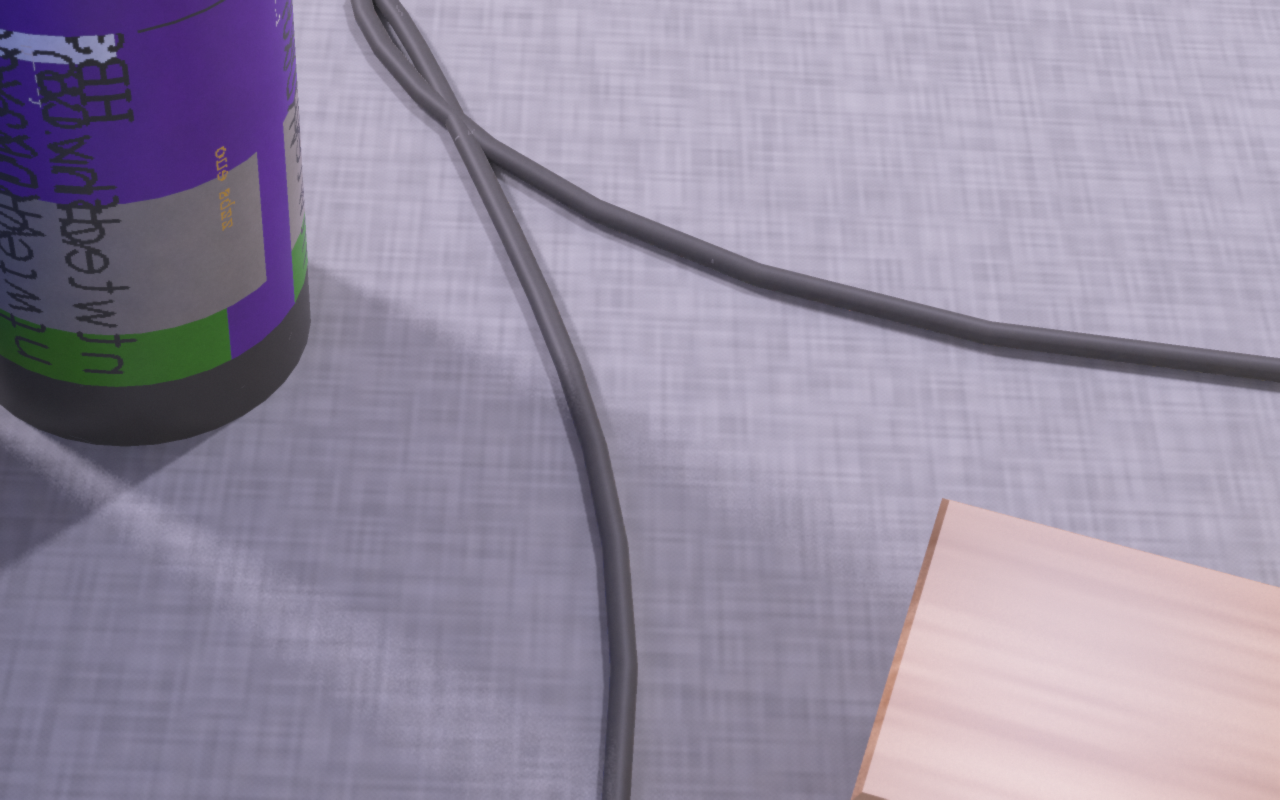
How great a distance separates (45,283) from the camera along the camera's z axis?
39.4cm

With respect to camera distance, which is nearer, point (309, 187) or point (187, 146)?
point (187, 146)

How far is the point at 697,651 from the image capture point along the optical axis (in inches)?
15.66

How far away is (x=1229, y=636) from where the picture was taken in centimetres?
33.5

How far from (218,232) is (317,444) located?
47 millimetres

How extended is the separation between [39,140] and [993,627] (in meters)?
0.161

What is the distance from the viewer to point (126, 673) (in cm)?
38.9

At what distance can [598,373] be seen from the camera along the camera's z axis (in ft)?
1.443

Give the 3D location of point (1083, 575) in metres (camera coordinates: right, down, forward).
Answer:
(0.062, 0.024, 0.341)

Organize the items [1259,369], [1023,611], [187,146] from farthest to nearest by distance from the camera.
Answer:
[1259,369] > [187,146] > [1023,611]

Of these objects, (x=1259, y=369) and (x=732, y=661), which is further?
(x=1259, y=369)

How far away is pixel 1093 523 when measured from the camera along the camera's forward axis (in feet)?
1.383

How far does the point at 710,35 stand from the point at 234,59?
0.513ft

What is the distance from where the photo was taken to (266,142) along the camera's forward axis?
1.290ft

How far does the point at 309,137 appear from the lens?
48.0 centimetres

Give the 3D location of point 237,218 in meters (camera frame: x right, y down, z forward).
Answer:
(-0.065, -0.029, 0.396)

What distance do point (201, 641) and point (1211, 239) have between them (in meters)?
0.210

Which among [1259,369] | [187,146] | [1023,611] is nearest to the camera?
[1023,611]

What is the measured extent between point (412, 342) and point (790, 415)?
0.070 meters

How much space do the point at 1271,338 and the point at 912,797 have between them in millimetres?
175

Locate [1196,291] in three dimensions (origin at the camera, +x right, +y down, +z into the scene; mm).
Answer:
(105, -21, 463)

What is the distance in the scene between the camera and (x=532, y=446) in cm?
42.7
